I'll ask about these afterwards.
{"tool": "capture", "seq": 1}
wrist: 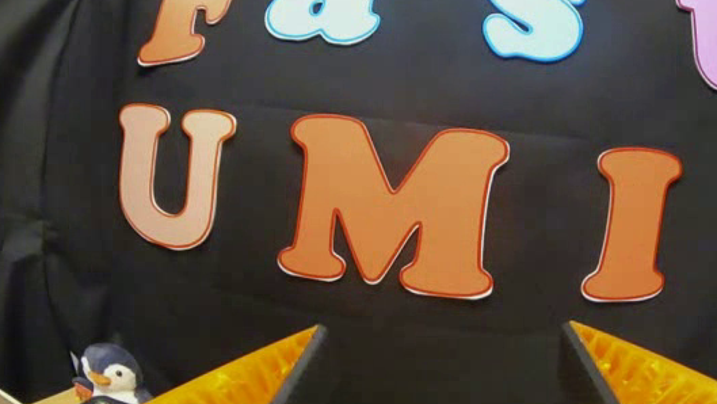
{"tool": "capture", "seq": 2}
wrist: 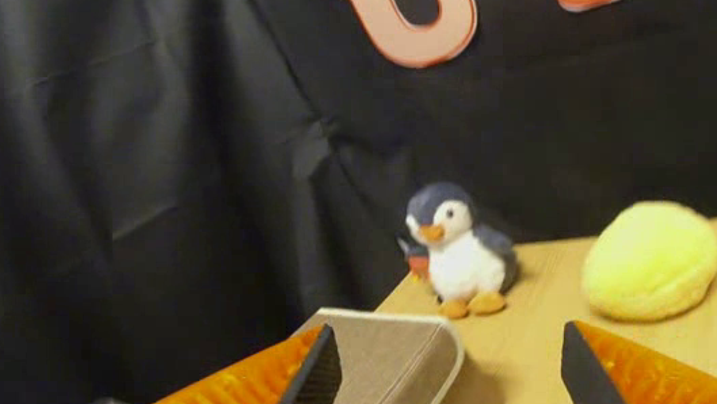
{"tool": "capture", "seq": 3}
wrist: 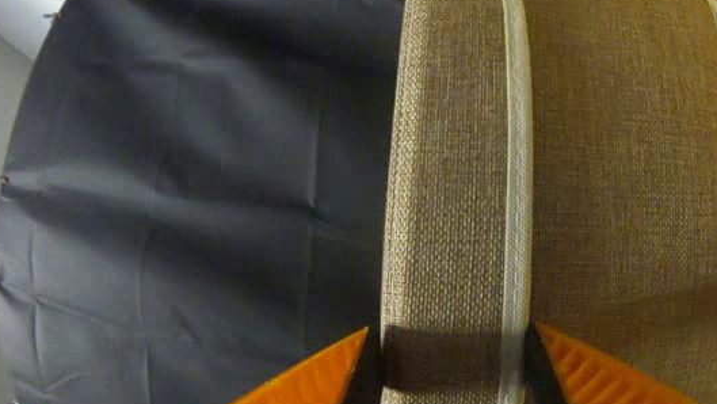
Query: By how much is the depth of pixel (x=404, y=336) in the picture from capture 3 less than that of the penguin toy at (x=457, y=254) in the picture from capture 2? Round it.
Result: 50 cm.
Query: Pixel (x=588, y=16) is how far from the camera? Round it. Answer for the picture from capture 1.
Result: Approx. 69 cm.
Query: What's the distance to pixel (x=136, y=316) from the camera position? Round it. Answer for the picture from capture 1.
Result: Approx. 93 cm.
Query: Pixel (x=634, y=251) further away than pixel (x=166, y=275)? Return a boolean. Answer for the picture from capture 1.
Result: False
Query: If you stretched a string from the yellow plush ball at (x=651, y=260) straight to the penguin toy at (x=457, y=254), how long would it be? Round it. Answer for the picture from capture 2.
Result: Approx. 29 cm.
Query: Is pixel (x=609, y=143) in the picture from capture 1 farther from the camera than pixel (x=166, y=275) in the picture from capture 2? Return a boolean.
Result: False
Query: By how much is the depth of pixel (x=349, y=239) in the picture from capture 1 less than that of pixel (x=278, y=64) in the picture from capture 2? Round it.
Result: 35 cm.
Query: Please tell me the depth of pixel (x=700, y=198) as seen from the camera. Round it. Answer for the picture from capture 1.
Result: Approx. 63 cm.
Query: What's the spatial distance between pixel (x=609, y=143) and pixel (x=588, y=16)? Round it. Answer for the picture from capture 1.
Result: Approx. 29 cm.
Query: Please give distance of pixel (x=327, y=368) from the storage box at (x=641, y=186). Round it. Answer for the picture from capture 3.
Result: Approx. 14 cm.
